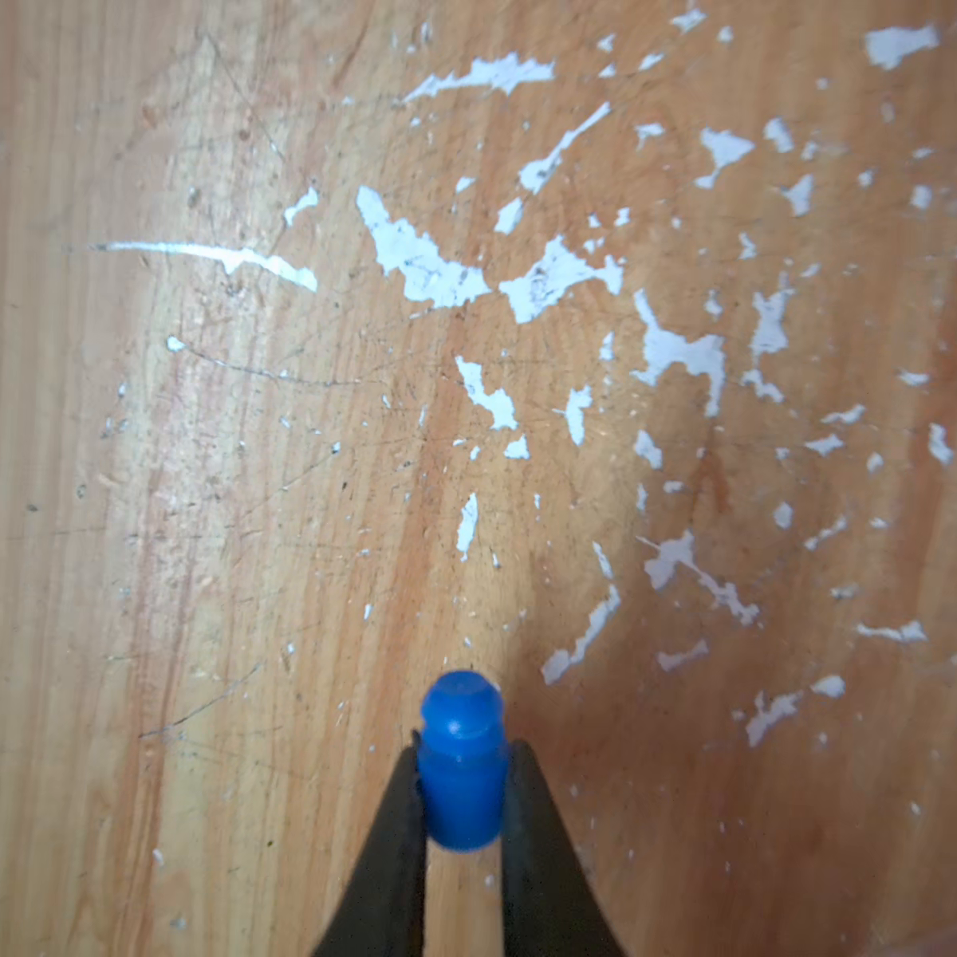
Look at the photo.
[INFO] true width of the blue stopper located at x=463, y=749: 1.4 cm.
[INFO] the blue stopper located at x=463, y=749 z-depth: 8.3 cm.
